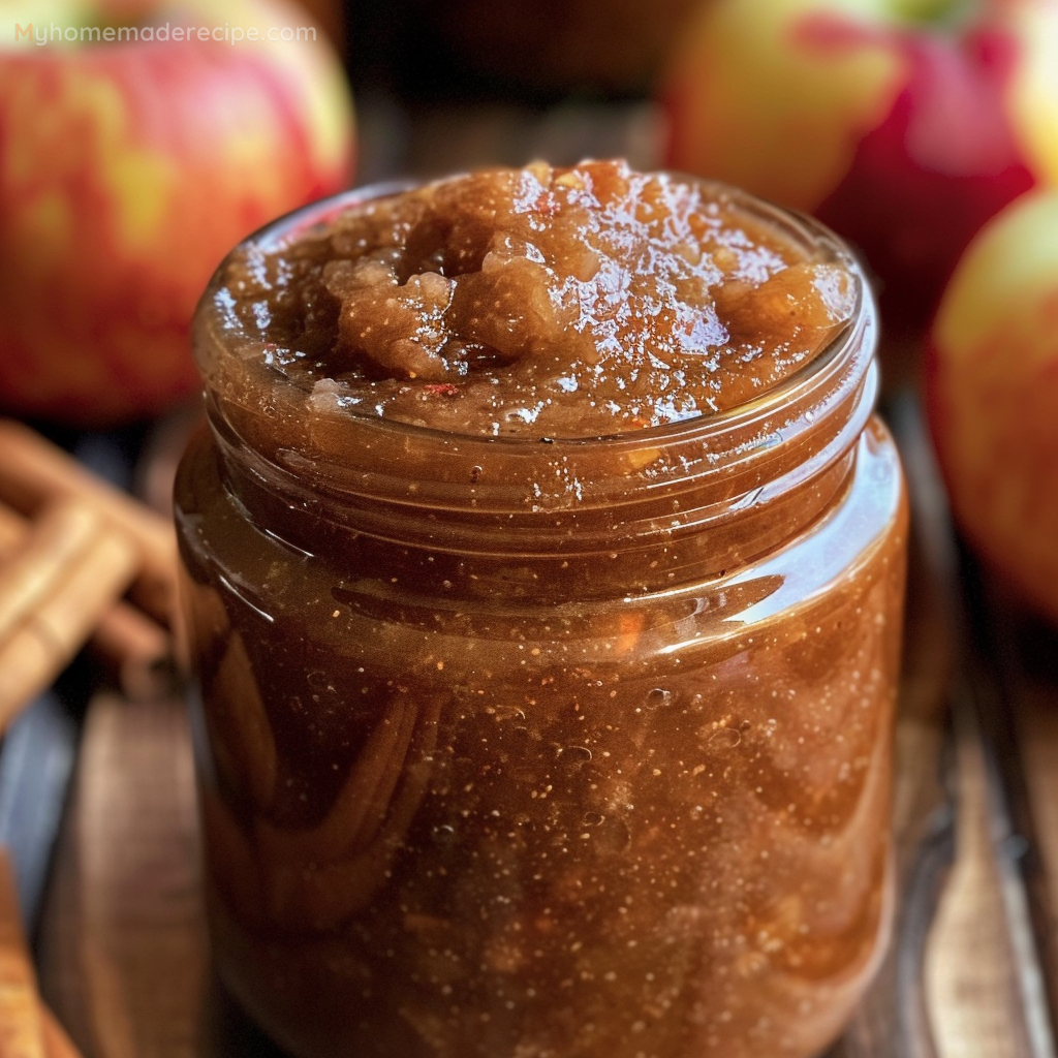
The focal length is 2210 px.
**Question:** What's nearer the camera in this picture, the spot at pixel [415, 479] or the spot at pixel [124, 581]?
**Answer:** the spot at pixel [415, 479]

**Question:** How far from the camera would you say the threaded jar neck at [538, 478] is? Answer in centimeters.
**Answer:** 21.0 cm

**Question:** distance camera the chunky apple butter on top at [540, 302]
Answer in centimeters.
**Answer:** 21.9 cm

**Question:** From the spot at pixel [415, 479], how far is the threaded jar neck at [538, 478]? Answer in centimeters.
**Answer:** 1.2 cm

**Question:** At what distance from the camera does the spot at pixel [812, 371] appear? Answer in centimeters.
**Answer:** 21.9 cm

